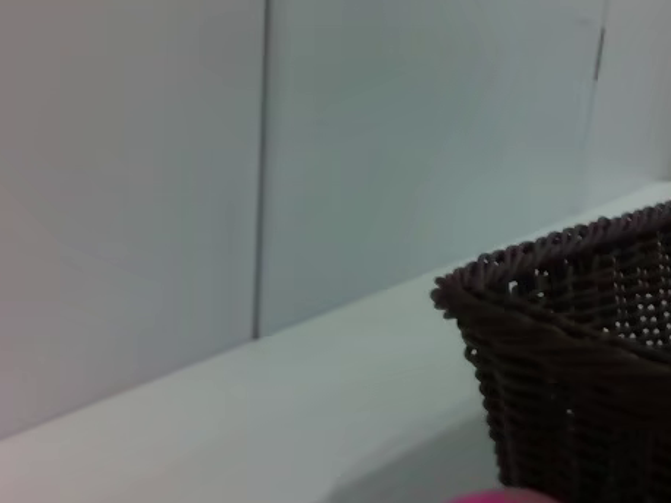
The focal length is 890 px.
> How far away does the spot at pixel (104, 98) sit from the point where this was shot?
388 mm.
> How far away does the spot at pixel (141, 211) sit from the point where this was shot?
418 mm.
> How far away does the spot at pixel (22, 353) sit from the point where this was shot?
391 mm.
